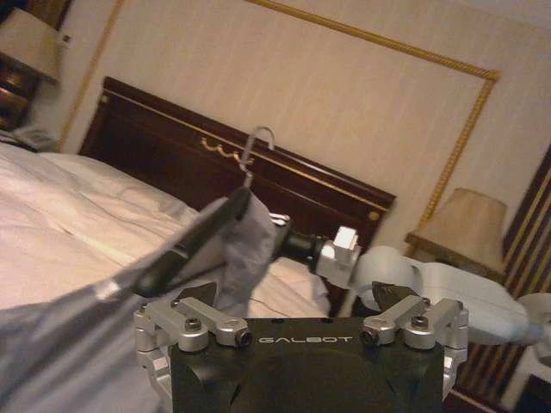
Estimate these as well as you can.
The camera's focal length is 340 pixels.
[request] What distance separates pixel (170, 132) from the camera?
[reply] Approximately 2.103 m.
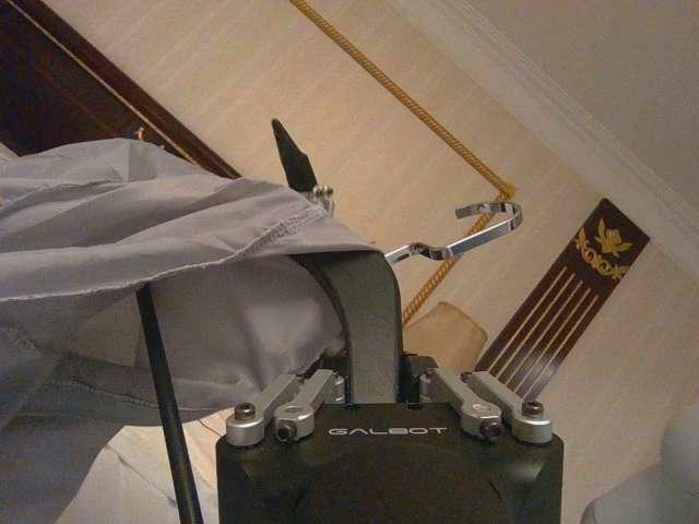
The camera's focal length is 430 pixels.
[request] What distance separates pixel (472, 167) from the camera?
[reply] Approximately 1.996 m.
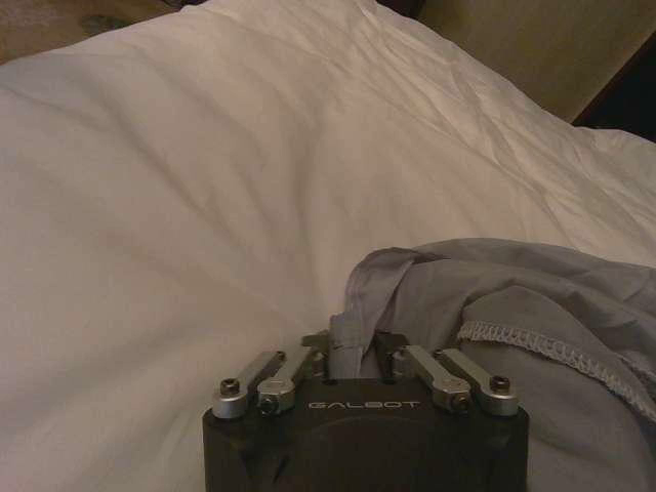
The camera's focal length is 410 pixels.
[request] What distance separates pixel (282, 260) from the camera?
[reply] Approximately 0.223 m.
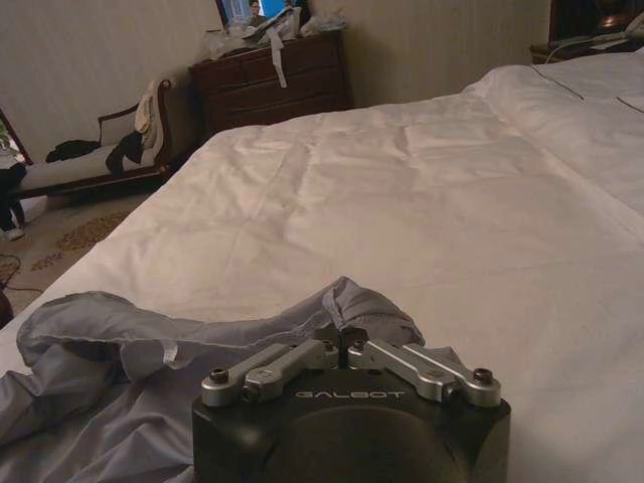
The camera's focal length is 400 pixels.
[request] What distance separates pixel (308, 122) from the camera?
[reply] Approximately 1.567 m.
